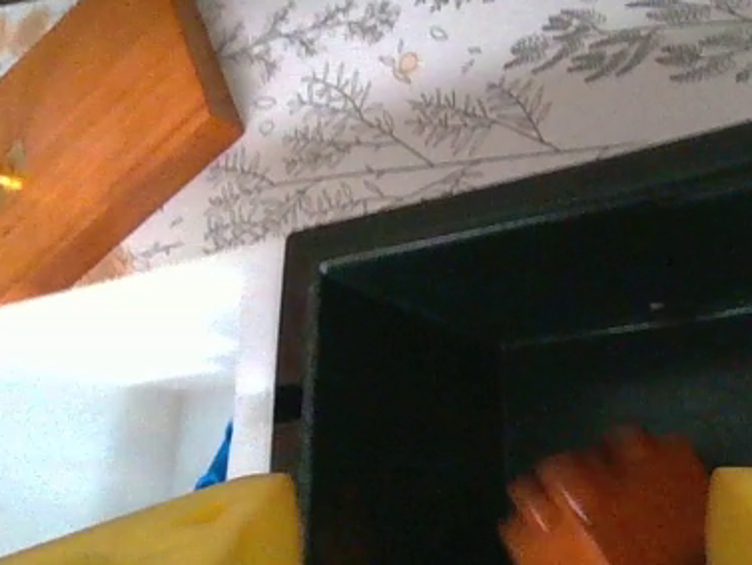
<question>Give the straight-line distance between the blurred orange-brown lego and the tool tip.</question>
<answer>2.0 inches</answer>
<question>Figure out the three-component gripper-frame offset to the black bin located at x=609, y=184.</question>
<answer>right 0.7 inches; up 0.9 inches; forward 1.9 inches</answer>
